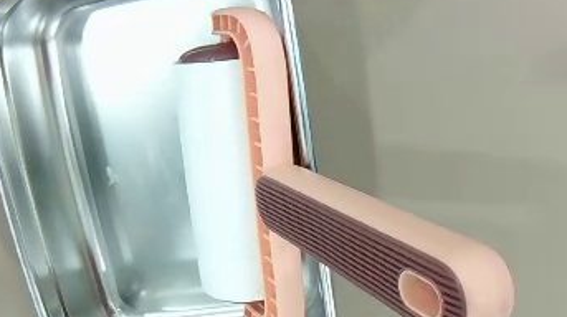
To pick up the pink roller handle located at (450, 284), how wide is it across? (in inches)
0.9
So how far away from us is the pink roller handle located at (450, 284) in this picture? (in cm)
13.5
